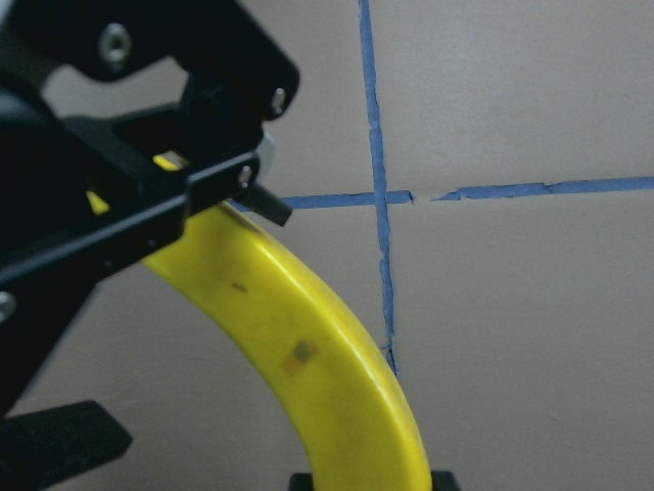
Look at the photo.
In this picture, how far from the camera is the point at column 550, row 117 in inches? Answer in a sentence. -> It's about 14.7 inches away.
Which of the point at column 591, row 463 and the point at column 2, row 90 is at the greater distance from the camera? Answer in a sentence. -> I'd go with the point at column 591, row 463.
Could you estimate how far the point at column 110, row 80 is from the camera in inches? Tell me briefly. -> 3.4 inches, roughly.
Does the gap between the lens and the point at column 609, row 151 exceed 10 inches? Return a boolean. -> true
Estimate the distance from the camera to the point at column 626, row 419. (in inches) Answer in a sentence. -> That's 12.7 inches.
